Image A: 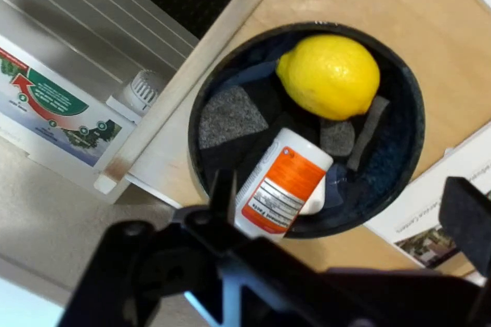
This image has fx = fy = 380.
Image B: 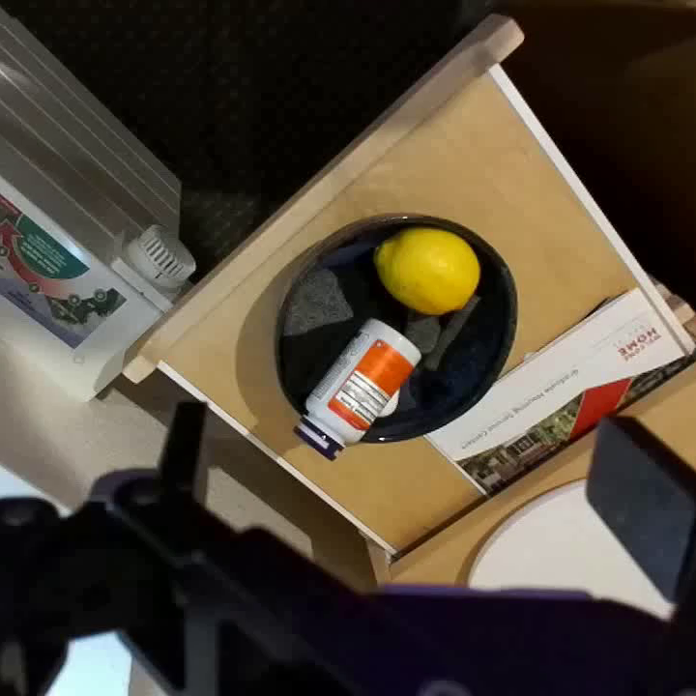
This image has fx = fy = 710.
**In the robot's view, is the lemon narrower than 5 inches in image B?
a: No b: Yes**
b

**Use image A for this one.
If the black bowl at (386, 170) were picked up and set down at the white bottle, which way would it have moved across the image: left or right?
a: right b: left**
b

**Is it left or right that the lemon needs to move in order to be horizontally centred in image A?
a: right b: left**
b

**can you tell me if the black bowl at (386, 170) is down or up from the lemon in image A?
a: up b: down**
b

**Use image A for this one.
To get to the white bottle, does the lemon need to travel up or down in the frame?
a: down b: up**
a

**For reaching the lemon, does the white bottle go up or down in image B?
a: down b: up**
b

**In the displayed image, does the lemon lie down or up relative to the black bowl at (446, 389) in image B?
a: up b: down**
a

